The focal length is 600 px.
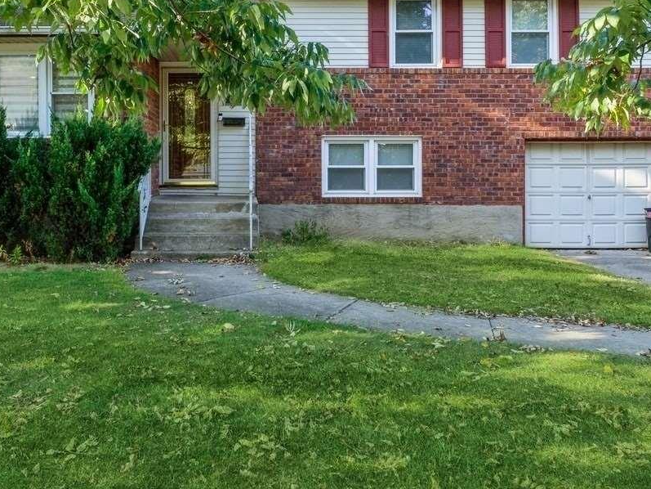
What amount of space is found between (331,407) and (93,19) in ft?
8.21

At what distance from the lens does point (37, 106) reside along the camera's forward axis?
370 inches

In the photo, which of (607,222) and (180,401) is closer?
(180,401)

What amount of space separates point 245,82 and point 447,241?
7.76 meters

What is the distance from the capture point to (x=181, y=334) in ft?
15.6

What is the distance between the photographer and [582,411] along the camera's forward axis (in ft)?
11.5

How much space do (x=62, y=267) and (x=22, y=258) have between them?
882 millimetres

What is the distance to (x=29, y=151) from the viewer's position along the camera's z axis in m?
7.72

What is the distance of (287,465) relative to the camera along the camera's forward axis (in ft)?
9.21

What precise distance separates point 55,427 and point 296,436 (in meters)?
1.23

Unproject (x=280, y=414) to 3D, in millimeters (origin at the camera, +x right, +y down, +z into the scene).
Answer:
(-256, 898, 3334)

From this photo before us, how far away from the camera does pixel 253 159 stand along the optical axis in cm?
1015

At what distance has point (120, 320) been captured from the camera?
5.12 m

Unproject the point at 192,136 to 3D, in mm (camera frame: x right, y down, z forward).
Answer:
(-2622, -2115, 11403)

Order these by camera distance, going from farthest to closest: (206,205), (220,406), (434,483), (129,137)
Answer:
(206,205) → (129,137) → (220,406) → (434,483)

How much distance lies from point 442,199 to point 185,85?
5.31 meters

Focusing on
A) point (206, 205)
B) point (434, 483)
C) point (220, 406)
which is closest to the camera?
point (434, 483)

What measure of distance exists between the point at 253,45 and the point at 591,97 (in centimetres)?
244

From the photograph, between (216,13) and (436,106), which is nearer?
(216,13)

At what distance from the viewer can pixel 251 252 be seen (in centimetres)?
876

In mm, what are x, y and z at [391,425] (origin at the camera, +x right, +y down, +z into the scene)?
(321, 908, 3246)

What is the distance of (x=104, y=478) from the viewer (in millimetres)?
2621

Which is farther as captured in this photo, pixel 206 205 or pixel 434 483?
pixel 206 205
